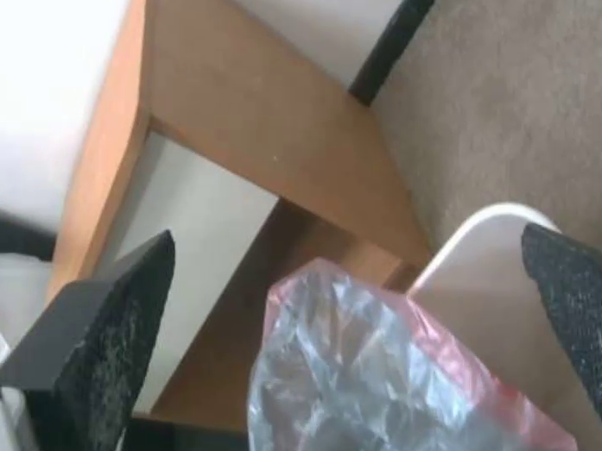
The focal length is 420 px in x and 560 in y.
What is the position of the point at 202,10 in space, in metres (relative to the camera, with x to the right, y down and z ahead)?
(-0.133, -0.219, 0.571)

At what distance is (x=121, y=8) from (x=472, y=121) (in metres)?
0.544

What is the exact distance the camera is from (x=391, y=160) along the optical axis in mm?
730

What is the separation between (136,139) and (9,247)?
566 millimetres

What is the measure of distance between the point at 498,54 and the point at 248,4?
1.280 feet

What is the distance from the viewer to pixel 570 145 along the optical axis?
19.44 inches

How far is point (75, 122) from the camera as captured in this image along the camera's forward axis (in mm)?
714

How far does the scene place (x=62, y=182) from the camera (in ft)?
2.522

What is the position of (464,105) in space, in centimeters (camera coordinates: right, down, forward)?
(25.1, -13.9, 63.6)

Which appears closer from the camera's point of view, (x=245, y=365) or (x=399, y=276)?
(x=399, y=276)

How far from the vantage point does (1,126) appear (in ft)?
2.264

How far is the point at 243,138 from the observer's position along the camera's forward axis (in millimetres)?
458

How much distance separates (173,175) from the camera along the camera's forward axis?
16.49 inches

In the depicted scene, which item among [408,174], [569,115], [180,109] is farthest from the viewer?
[408,174]

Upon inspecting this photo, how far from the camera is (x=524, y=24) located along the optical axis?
1.906 feet

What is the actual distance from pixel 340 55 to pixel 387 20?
9.5cm

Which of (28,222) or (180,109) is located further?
(28,222)
